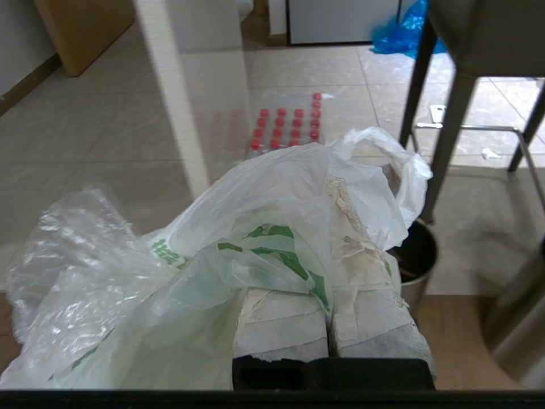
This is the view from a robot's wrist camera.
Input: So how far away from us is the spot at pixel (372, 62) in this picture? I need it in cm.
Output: Somewhere near 205.5 centimeters.
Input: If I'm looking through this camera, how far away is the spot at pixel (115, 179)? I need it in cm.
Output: About 140.3 centimeters.
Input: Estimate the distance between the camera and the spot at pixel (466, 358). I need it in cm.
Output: Around 82.9 centimeters.
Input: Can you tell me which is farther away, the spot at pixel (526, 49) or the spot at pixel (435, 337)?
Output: Probably the spot at pixel (435, 337).
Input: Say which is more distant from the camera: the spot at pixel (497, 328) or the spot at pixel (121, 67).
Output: The spot at pixel (121, 67) is the farther one.
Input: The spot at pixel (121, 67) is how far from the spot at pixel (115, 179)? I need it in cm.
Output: I'd say 112.1 centimeters.
